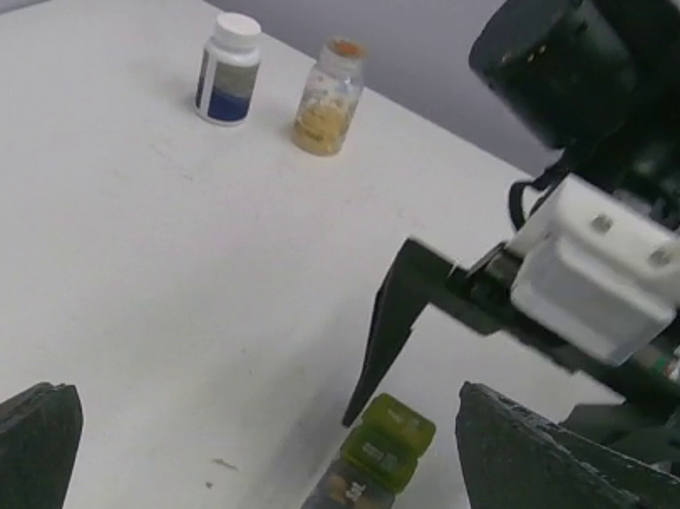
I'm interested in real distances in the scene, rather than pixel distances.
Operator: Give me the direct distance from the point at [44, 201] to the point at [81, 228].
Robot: About 3.8 centimeters.
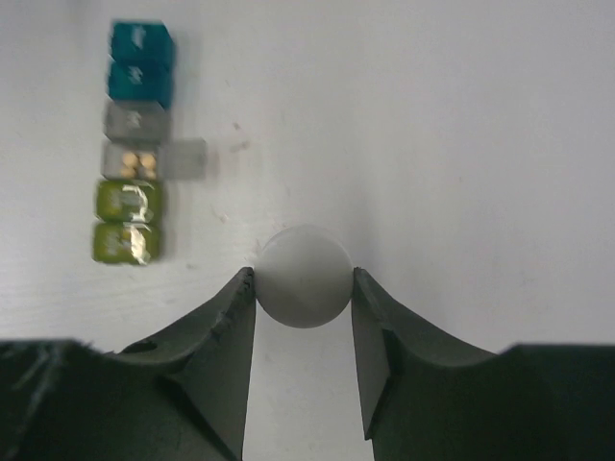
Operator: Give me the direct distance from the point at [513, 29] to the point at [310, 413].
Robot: About 34.9 centimeters.
